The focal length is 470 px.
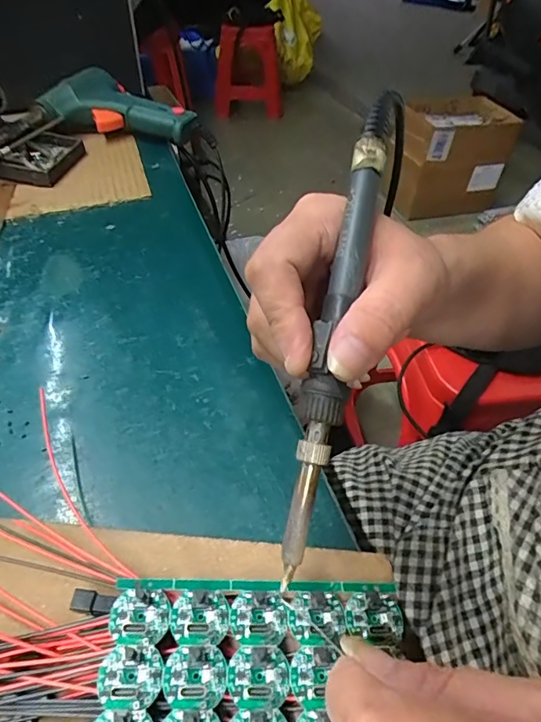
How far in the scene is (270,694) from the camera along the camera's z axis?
0.527ft

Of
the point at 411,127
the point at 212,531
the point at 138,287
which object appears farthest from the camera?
the point at 411,127

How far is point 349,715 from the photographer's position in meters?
0.116

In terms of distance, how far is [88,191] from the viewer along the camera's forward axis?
1.359 ft

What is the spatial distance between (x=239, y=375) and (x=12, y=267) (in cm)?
20.6

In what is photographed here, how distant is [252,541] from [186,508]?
0.120ft

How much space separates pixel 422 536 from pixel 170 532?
0.609 ft

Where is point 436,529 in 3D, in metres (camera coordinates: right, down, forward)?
(0.115, 0.116, 0.325)

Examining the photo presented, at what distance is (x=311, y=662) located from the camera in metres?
0.168

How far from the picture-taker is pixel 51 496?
0.228 meters

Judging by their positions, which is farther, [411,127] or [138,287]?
[411,127]

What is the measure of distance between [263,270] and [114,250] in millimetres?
228

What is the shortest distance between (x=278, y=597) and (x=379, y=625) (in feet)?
0.128

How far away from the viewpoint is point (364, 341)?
0.170 m

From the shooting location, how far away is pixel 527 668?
0.788 ft

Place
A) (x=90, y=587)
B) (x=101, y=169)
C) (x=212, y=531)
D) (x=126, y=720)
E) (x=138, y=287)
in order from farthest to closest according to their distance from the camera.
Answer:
(x=101, y=169) > (x=138, y=287) > (x=212, y=531) > (x=90, y=587) > (x=126, y=720)

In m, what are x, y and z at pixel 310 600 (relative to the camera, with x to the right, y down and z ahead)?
(0.016, 0.093, 0.182)

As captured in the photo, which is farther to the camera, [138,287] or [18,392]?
[138,287]

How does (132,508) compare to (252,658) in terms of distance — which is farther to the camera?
(132,508)

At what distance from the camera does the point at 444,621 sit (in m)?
0.284

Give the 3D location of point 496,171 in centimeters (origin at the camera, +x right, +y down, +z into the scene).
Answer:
(86.7, -72.6, 180.2)

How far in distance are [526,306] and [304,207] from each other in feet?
0.663

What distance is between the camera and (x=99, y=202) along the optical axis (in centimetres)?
40.5
